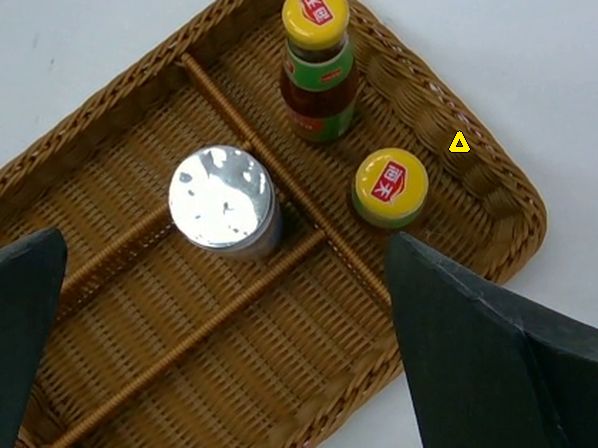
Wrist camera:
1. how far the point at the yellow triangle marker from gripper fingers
30.9 cm
